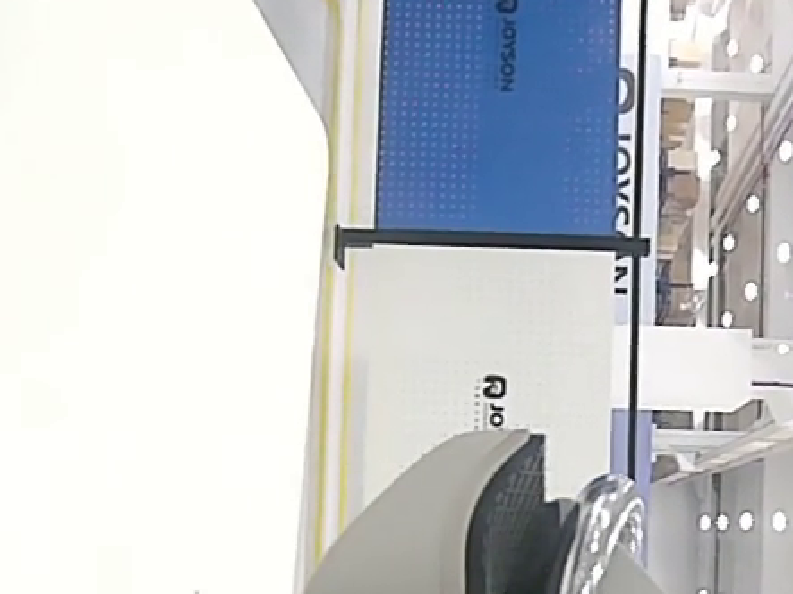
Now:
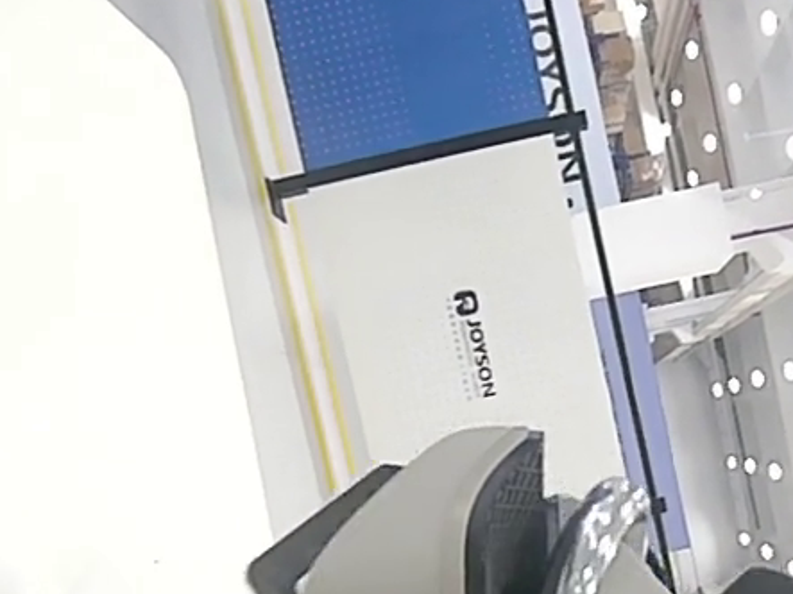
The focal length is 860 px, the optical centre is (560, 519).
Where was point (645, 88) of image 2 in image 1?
[701, 227]
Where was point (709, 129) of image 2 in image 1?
[753, 279]
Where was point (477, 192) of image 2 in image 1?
[530, 287]
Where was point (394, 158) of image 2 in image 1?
[462, 237]
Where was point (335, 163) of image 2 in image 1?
[405, 228]
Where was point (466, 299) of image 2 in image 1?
[494, 383]
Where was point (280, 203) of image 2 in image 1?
[343, 250]
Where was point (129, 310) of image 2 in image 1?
[239, 350]
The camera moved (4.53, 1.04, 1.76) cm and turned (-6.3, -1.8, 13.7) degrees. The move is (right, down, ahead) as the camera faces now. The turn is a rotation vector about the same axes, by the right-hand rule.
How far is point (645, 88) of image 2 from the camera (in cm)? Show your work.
In image 1: (701, 227)
Lens distortion: small
Without the rotation = (701, 227) rotated by (6.3, 1.8, -13.7) degrees = (647, 86)
Disparity in x = 647 - 645 = 2 px, too small to triangulate
Depth ≈ 840.8 cm
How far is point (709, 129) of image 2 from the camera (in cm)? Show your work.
In image 1: (753, 279)
Lens distortion: small
Without the rotation = (753, 279) rotated by (6.3, 1.8, -13.7) degrees = (713, 127)
Disparity in x = 713 - 709 = 4 px, too small to triangulate
Depth ≈ 859.9 cm
